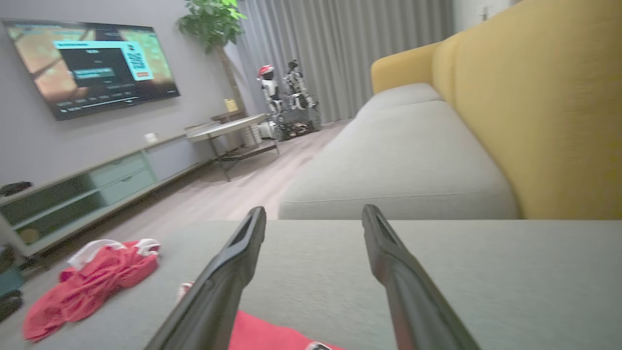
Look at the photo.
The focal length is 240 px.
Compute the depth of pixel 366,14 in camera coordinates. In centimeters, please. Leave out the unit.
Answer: 307.2
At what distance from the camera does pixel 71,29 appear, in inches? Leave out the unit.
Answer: 71.8
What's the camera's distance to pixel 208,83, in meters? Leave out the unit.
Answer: 3.205
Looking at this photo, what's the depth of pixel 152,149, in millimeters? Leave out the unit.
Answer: 2170
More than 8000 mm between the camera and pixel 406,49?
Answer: no
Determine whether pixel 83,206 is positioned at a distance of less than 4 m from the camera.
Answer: yes
